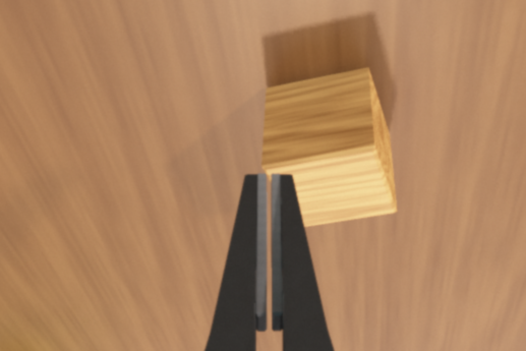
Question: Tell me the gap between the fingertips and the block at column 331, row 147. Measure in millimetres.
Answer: 45mm

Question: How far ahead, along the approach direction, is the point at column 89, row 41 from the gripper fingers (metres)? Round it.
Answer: 0.06m

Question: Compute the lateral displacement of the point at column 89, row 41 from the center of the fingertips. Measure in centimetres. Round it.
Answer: 5cm left

